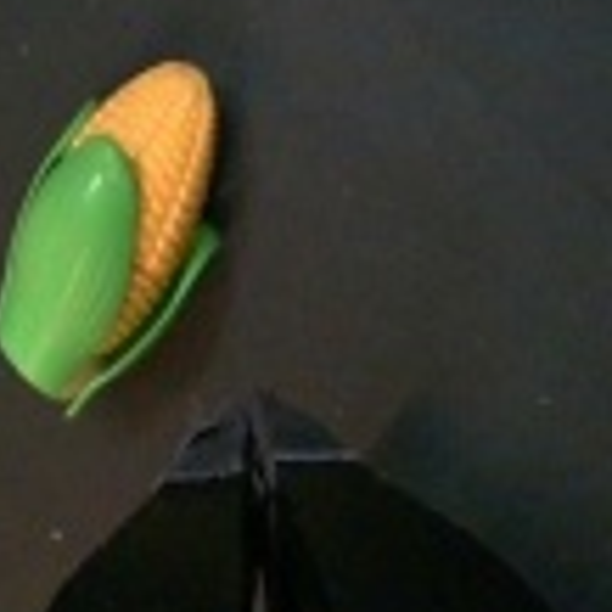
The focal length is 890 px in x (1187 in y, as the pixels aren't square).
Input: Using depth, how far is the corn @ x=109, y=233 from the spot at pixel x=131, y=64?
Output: 5.4 centimetres
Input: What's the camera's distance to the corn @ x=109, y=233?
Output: 23.2 centimetres
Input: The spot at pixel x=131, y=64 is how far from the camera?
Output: 26.7 centimetres
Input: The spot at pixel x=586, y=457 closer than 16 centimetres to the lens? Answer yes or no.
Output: no
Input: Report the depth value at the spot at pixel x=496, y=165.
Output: 25.1 centimetres
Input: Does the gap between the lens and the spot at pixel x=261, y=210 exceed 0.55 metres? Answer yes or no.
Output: no
